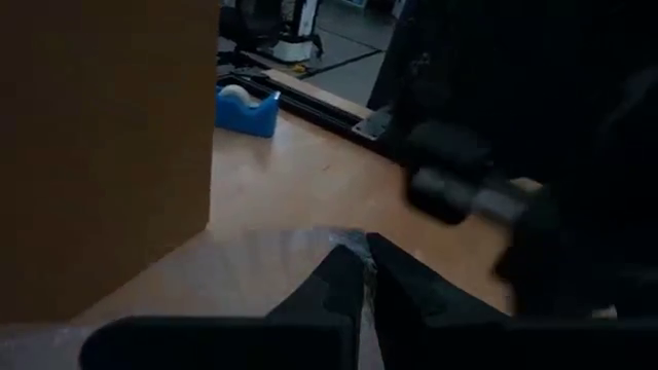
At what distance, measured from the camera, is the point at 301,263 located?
0.35 meters

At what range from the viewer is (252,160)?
489mm

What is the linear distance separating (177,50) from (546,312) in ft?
0.84

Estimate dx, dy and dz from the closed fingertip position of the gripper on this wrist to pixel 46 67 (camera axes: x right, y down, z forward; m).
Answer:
(-0.152, -0.079, 0.054)

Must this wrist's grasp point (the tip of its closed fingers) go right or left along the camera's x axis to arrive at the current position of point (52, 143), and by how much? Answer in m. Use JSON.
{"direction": "left", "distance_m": 0.165}

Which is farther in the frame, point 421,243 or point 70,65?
point 421,243

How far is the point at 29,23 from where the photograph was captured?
5.91 inches

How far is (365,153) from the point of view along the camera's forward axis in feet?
1.93

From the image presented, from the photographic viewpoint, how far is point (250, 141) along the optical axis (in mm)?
533

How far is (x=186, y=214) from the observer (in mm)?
321

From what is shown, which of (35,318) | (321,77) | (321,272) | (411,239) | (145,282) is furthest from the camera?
(321,77)

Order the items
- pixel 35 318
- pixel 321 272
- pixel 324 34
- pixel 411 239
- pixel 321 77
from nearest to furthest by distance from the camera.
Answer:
1. pixel 321 272
2. pixel 35 318
3. pixel 411 239
4. pixel 321 77
5. pixel 324 34

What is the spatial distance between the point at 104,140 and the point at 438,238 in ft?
1.27

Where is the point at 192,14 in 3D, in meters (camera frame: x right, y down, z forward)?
(-0.095, -0.118, 0.225)

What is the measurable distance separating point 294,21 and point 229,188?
3.02m

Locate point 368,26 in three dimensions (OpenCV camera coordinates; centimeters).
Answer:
(46.3, -203.2, 415.4)

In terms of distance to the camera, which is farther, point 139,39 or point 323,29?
point 323,29

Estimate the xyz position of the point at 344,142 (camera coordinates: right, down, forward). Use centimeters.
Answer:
(2.4, -8.3, 60.6)

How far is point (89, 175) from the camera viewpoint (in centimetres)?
21.2

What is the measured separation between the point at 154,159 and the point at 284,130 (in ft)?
1.14

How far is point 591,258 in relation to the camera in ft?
0.39

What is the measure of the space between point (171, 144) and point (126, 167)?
38 mm

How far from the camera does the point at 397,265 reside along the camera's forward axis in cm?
7.9

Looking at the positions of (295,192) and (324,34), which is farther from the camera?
(324,34)

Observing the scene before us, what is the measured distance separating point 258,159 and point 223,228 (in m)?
0.15

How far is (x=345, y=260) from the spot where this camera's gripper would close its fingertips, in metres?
0.03

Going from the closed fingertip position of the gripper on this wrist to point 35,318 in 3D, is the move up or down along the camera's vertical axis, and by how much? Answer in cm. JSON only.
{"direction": "down", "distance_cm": 7.1}
